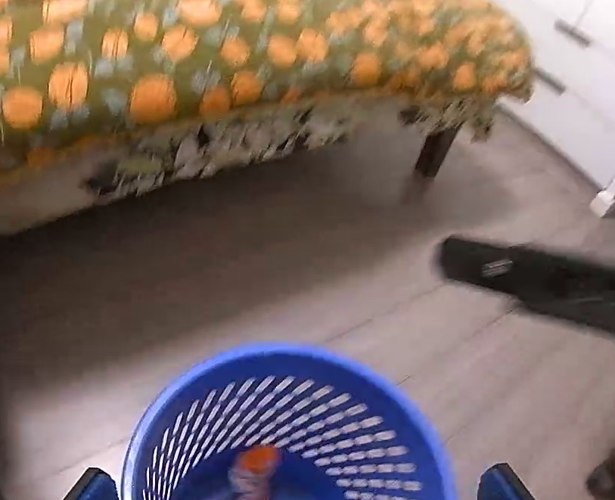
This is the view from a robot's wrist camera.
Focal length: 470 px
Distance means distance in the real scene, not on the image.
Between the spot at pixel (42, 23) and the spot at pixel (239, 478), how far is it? Approximately 20.6 inches.
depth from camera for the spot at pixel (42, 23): Approximately 14.8 inches.
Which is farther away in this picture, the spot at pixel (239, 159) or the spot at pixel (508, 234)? The spot at pixel (508, 234).
